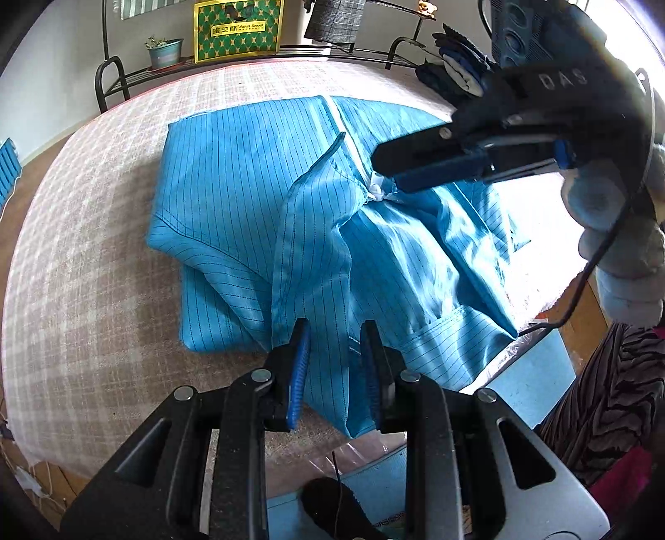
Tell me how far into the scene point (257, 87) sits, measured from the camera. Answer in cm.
35 cm.

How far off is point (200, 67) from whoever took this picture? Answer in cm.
71 cm.

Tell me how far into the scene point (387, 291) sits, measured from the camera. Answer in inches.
6 in.

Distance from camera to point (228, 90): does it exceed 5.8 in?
Yes.

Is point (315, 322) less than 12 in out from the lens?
Yes.

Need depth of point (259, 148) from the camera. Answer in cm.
19 cm.

